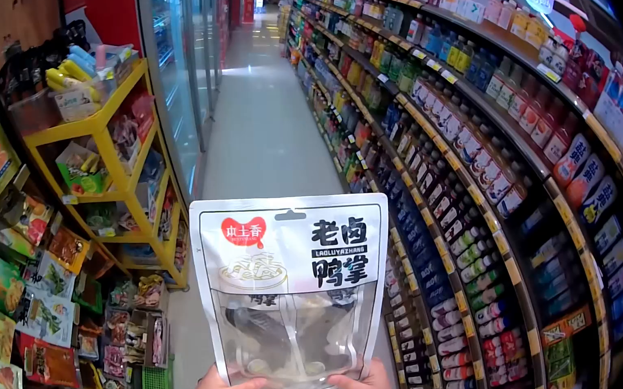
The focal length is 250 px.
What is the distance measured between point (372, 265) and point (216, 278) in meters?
0.156

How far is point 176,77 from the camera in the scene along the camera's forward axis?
4.401ft

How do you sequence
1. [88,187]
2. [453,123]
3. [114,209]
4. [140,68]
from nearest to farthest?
[88,187], [140,68], [114,209], [453,123]

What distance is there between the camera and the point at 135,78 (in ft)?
2.135

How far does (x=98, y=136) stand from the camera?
47.2cm

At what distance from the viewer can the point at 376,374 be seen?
25.0 centimetres

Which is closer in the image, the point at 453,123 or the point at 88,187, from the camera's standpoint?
the point at 88,187

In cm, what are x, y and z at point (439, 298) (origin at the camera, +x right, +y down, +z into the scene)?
(62.3, 48.1, 100.2)

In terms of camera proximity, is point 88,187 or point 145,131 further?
point 145,131

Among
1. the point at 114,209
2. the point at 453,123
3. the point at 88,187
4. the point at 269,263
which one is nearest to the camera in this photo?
the point at 269,263

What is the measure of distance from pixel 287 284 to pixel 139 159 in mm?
840

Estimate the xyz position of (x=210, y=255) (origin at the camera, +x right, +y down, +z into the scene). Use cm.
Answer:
(-9.5, 5.8, 21.8)

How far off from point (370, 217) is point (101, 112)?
2.245 ft

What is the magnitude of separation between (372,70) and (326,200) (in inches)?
61.86

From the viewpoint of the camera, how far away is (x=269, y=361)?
9.25 inches

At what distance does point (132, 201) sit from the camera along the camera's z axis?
70.3cm

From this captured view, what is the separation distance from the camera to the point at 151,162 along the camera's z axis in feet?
3.320

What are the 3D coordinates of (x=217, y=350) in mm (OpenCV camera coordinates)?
(-103, 182, 233)

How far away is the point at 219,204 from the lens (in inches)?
8.72

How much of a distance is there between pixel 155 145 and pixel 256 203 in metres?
1.112

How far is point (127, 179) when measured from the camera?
2.141ft

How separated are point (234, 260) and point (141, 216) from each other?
826mm

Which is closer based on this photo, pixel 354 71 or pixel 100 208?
pixel 100 208
